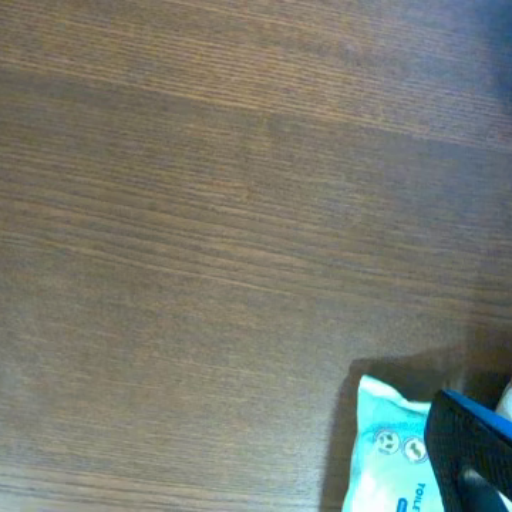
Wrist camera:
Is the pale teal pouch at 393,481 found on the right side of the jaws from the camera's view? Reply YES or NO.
YES

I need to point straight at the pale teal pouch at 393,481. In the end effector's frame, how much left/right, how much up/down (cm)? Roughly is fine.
right by 11 cm, then down by 16 cm

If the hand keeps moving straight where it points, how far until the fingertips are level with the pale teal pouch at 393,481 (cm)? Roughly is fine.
about 11 cm

